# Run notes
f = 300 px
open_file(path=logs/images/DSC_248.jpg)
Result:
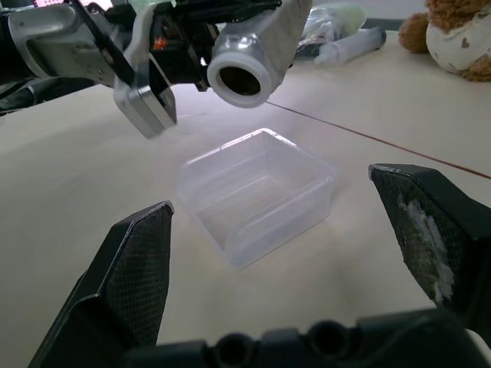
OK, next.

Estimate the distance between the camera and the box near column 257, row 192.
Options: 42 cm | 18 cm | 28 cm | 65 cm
28 cm

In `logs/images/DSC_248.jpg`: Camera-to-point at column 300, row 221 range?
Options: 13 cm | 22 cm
22 cm

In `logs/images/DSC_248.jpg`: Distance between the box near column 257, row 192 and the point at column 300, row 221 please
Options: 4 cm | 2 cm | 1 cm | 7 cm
7 cm

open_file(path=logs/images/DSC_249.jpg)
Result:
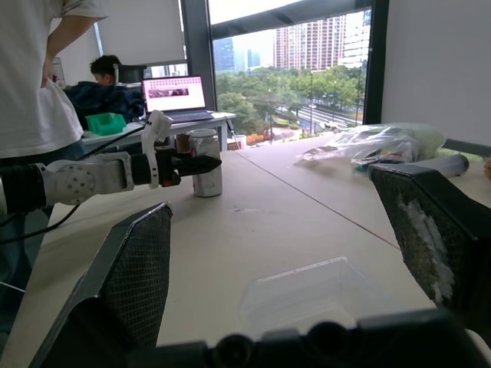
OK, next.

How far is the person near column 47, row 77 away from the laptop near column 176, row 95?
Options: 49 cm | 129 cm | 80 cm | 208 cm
80 cm

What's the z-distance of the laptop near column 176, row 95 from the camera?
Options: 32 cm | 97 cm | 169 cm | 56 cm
169 cm

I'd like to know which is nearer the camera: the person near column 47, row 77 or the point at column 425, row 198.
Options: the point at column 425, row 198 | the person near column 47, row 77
the point at column 425, row 198

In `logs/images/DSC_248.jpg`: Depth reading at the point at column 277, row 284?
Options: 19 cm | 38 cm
19 cm

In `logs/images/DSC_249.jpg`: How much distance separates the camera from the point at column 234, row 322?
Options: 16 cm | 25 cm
25 cm

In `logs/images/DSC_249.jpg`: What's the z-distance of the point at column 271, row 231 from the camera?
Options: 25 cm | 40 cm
40 cm

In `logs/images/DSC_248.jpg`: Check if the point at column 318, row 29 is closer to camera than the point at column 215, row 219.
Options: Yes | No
No

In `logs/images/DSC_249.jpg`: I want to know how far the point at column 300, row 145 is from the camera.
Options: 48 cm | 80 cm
80 cm

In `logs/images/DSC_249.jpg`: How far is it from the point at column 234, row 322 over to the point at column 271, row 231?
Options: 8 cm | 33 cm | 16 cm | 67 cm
16 cm

